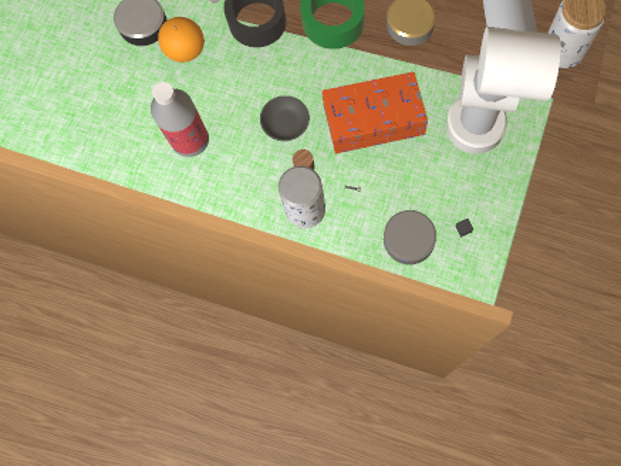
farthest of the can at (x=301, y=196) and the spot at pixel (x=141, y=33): spot at pixel (x=141, y=33)
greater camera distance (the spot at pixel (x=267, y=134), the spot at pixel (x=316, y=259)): spot at pixel (x=267, y=134)
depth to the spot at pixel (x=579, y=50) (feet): 4
